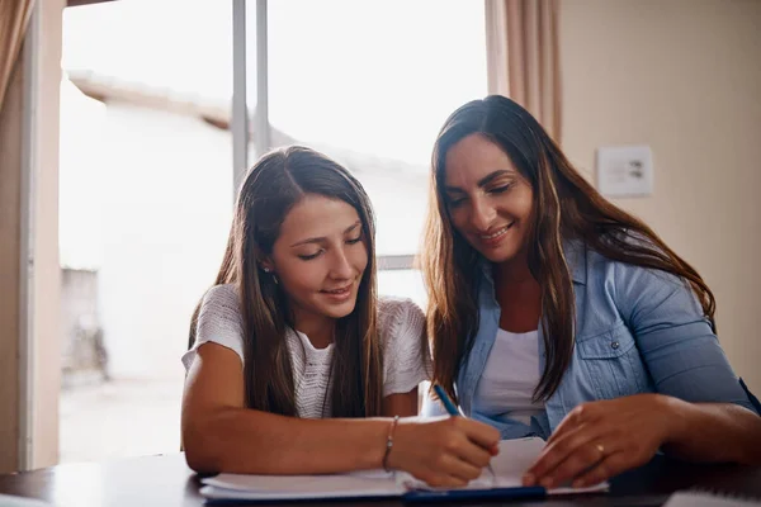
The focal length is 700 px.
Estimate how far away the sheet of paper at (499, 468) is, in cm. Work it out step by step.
Opposite edges: (395, 477), (608, 484)
Real size ≈ 24.5 cm
Size in pixels = √((608 - 395)² + (484 - 477)²) = 213 px
Depth = focal length × real size / size in pixels = 700 × 24.5 / 213 = 80.5 cm
